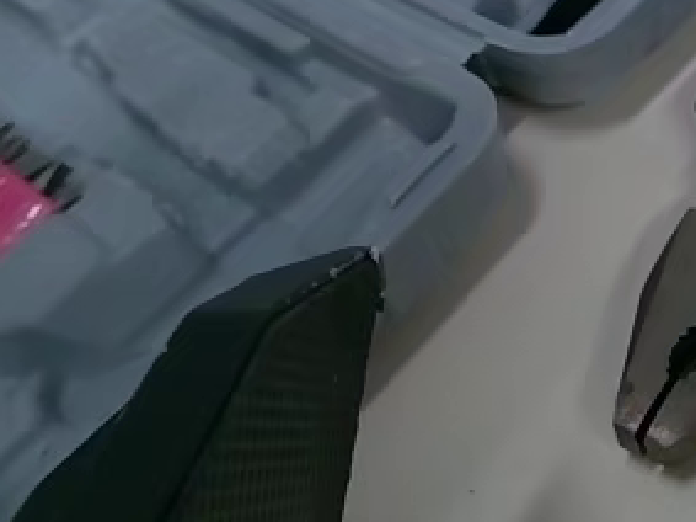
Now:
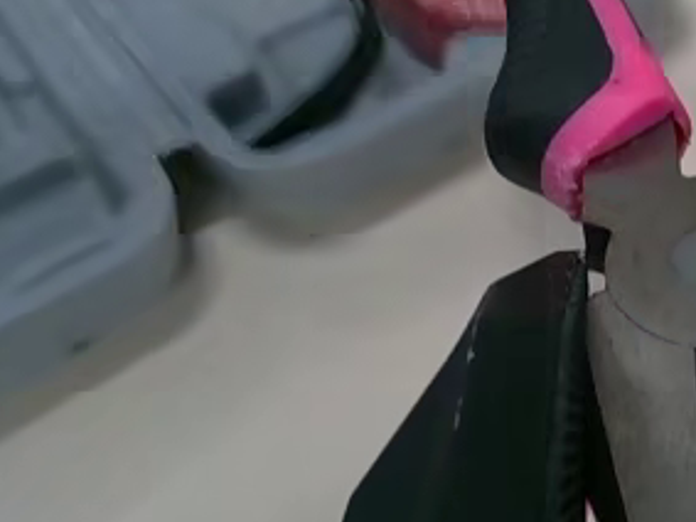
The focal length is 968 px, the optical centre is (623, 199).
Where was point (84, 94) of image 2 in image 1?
[365, 38]
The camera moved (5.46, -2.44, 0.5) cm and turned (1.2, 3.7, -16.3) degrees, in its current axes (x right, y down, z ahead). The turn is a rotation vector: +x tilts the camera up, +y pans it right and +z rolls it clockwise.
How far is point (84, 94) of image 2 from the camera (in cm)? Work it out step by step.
In image 1: (365, 38)
Lens distortion: small
Without the rotation = (365, 38) rotated by (-1.2, -3.7, 16.3) degrees = (353, -20)
Disparity in x = 353 − 84 = 269 px
Pixels from centre = 353 − 623 = -270 px
Depth = (focal length × move right − pixels from centre × move ahead) / disparity = (968 × 5.46 − (-270) × 0.5) / 269 = (5285.28 − (-135)) / 269 = 5420.28 / 269 = 20.1 cm
